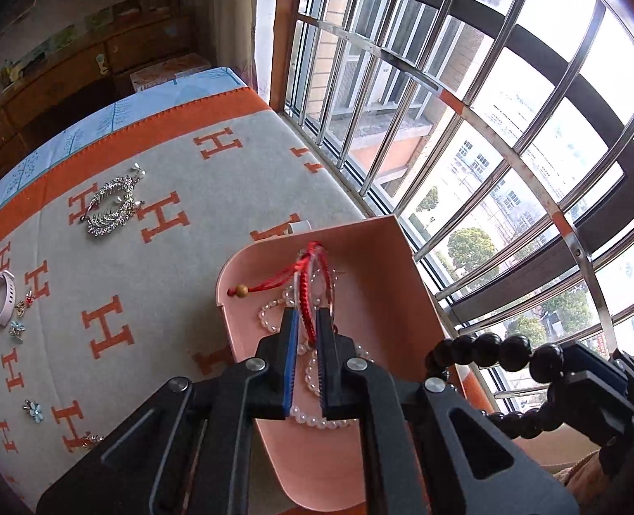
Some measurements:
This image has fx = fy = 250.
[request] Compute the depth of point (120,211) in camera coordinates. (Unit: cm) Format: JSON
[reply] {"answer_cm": 18.9}
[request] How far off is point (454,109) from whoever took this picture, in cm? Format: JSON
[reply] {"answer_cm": 34.8}
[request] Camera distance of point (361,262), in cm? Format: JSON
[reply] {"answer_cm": 20.8}
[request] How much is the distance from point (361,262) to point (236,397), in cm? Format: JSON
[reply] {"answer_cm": 16.1}
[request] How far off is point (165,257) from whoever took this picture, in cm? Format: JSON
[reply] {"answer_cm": 18.7}
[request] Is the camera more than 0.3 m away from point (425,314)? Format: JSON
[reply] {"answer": false}
